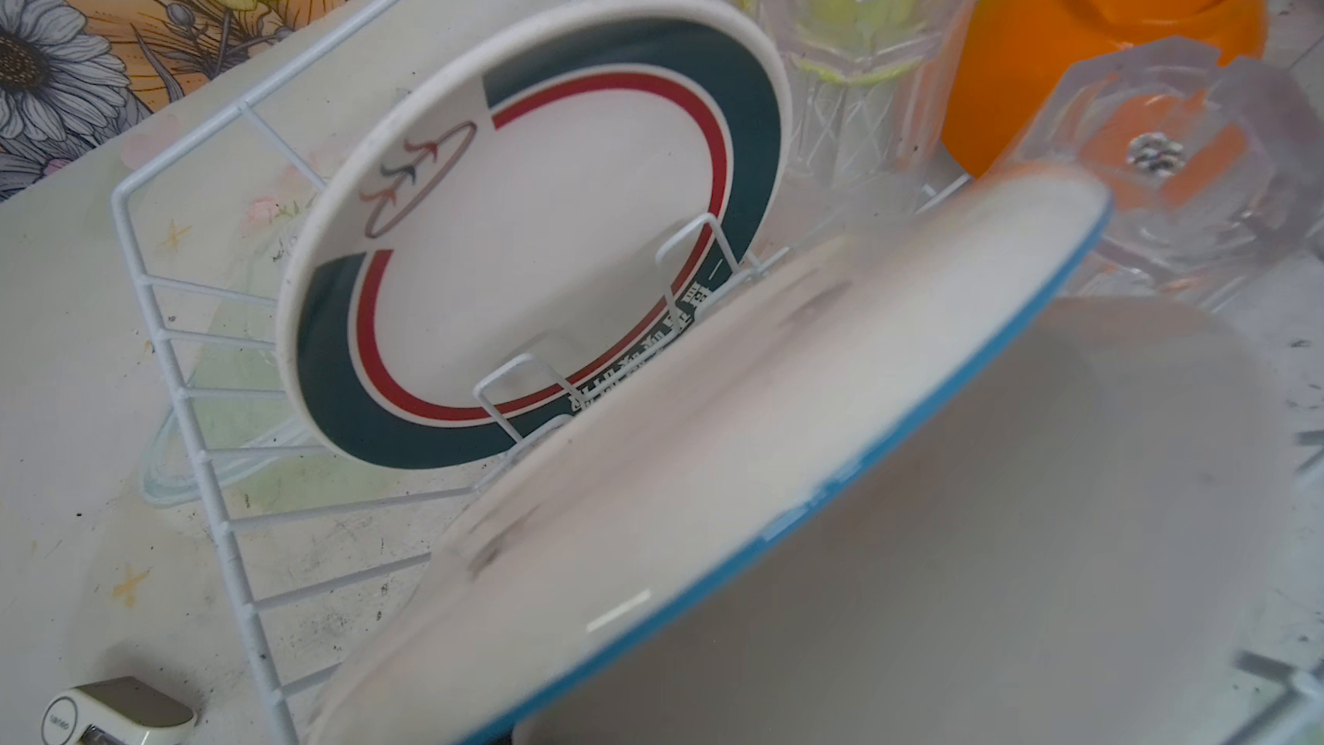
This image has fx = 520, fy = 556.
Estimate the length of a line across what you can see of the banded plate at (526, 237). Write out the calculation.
Physical size ≈ 15.7 cm
Edge pixels: (294, 402), (769, 45)
Size in pixels = √((769 - 294)² + (402 - 45)²) = 594 px
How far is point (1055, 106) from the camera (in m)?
0.141
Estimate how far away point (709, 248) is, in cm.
22.4
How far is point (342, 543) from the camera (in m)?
0.273
